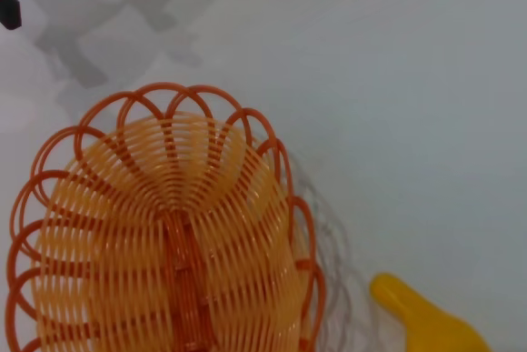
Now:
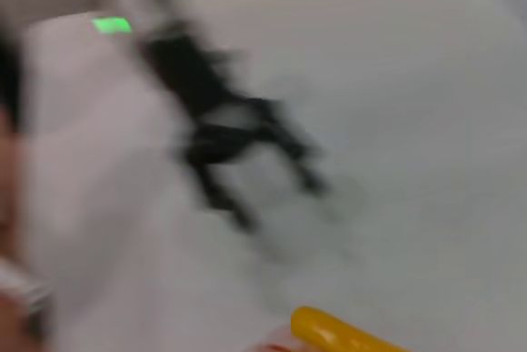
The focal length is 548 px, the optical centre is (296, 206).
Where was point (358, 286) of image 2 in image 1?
[224, 71]
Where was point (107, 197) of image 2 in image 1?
out of view
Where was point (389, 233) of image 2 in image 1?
[253, 10]
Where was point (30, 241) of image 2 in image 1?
out of view
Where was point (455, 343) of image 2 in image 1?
[345, 94]
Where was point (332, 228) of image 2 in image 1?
[184, 23]
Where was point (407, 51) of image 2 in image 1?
out of view
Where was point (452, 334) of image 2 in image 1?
[341, 86]
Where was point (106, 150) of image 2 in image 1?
out of view
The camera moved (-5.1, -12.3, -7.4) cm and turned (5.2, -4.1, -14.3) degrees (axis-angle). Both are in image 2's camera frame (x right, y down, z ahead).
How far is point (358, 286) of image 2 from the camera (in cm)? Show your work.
Match in image 1: (224, 71)
Lens distortion: small
With the camera's turn undone = (224, 71) rotated by (-5.2, 4.1, 14.3) degrees = (293, 114)
Parallax in y = 114 − 286 = -172 px
Pixels from centre = 114 − 206 = -92 px
Depth = (focal length × move down − pixels from centre × move ahead) / parallax = (548 × (-12.3) − (-92) × (-7.4)) / (-172) = (-6740.4 − 680.8) / (-172) = -7421.2 / (-172) = 43.1 cm
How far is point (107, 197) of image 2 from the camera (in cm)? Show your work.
Match in image 1: out of view, so can't triangulate
Depth ≈ 50.9 cm
